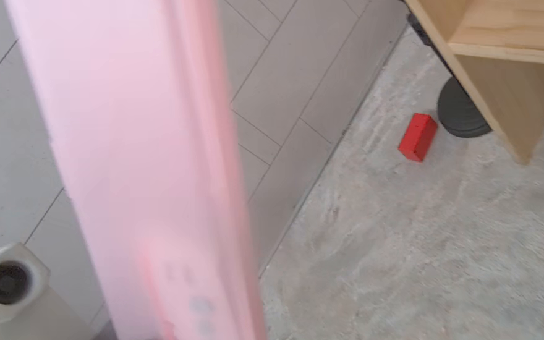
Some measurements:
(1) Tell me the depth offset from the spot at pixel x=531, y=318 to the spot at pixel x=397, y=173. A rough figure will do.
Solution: Approximately 20 centimeters.
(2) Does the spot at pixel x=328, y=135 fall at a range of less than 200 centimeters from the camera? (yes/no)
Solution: Yes.
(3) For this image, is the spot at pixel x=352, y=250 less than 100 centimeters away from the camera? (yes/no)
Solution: Yes.
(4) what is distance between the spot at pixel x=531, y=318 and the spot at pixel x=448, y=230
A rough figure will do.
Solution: Approximately 13 centimeters.
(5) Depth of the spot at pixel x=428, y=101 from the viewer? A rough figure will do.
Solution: Approximately 60 centimeters.
